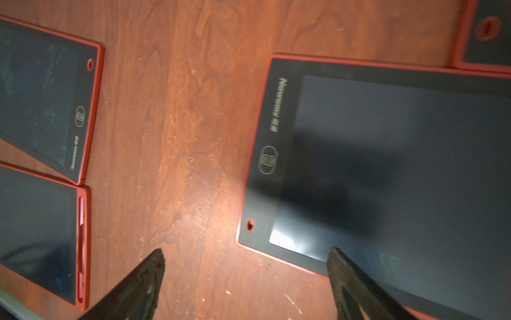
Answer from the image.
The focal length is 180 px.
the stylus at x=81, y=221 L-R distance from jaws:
left 18.7cm
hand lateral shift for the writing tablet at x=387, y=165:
right 9.0cm
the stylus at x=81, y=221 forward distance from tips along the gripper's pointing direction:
8.5cm
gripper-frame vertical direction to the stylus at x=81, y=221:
down
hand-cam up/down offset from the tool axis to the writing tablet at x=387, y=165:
up 3.2cm
